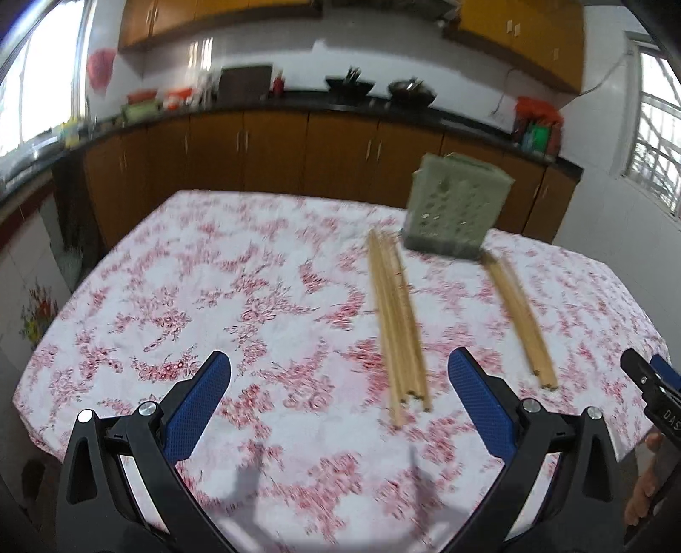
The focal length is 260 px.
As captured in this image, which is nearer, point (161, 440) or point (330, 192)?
point (161, 440)

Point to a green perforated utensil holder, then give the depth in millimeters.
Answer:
[458,203], 327 millimeters

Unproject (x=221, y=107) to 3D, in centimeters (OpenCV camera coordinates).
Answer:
(-68.8, -98.6, 119.0)

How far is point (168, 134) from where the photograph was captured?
125.0 cm

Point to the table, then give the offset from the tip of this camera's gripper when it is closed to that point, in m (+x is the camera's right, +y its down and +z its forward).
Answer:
(170, 277), offset (-0.208, -0.034, 0.143)

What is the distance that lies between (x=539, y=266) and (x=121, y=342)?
2.162 feet

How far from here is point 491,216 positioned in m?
0.34

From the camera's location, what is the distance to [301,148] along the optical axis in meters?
1.36

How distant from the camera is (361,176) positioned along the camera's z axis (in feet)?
4.77

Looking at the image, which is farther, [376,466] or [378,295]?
[378,295]

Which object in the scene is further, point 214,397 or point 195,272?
point 195,272

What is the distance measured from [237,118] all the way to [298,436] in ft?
5.19

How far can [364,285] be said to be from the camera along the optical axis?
307 mm

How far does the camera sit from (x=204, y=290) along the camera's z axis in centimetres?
26.7

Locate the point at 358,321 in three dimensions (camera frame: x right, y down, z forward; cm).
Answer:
(1.9, 4.5, 26.3)

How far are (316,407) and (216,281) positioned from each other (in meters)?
0.18

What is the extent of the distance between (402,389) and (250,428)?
0.417 feet

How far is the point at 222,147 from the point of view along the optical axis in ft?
4.39

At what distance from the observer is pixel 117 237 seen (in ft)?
4.02
